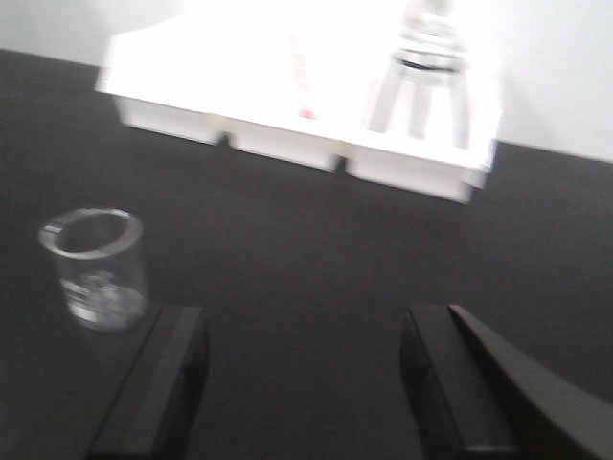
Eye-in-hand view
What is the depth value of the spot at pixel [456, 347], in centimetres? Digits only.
9.5

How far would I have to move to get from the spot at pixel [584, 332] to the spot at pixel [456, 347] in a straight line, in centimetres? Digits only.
35.2

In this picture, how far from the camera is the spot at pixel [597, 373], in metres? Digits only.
0.347

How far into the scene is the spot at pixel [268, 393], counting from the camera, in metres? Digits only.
0.314

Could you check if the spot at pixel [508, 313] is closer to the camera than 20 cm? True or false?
false

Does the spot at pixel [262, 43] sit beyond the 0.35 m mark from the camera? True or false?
true

